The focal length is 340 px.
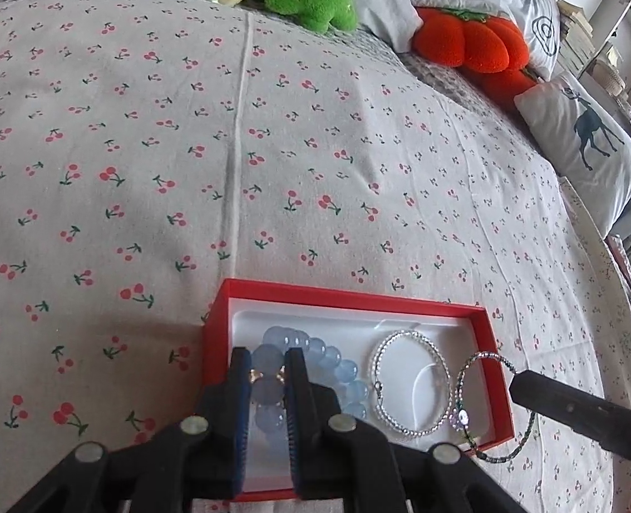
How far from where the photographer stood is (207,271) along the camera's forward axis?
0.629 feet

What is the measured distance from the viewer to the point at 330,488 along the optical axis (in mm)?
65

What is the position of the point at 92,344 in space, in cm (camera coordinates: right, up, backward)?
(-10.9, -4.3, -14.0)

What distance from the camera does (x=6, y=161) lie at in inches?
6.21

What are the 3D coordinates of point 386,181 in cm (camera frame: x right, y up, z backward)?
(6.8, 7.1, -31.7)

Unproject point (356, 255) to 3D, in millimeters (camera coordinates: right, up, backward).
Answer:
(30, 1, -250)

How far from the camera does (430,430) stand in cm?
17.0

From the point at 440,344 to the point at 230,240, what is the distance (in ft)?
0.49

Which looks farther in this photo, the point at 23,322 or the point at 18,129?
the point at 18,129

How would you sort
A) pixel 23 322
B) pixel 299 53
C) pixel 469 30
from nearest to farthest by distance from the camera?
1. pixel 23 322
2. pixel 299 53
3. pixel 469 30

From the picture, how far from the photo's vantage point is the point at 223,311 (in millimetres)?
138

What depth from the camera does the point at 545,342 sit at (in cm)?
32.7

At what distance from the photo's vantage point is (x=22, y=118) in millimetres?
176

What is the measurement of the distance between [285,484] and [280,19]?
57.1cm

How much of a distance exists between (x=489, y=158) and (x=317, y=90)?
11.72 inches

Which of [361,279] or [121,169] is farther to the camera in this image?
[361,279]

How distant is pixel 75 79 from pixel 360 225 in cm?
27.2

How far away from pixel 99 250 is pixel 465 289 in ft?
0.96

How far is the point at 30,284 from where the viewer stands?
13.7 cm

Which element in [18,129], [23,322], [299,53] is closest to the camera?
[23,322]

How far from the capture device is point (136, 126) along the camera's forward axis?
8.73 inches

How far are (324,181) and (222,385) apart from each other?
0.20 meters

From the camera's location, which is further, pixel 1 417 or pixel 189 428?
pixel 1 417
